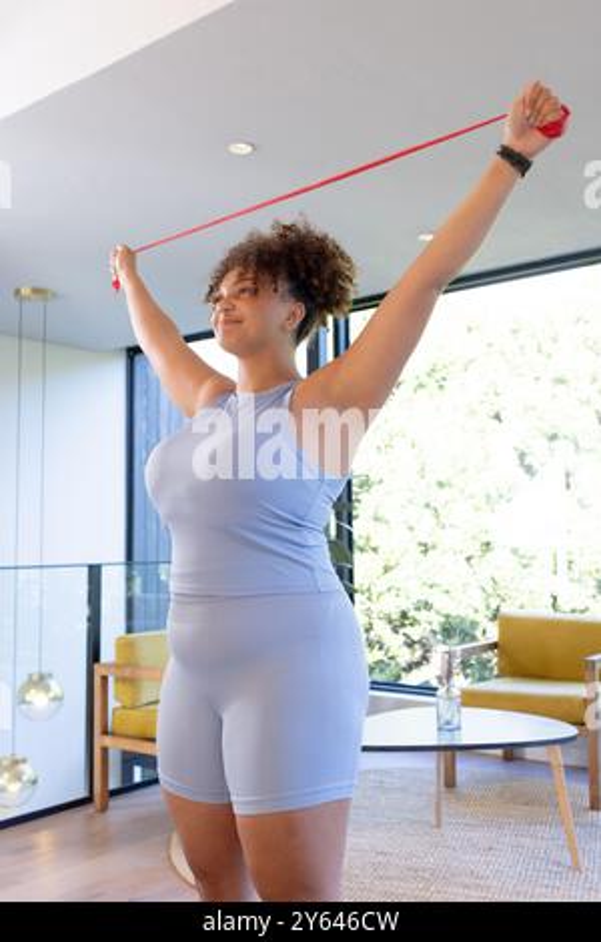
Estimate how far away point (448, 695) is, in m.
3.12
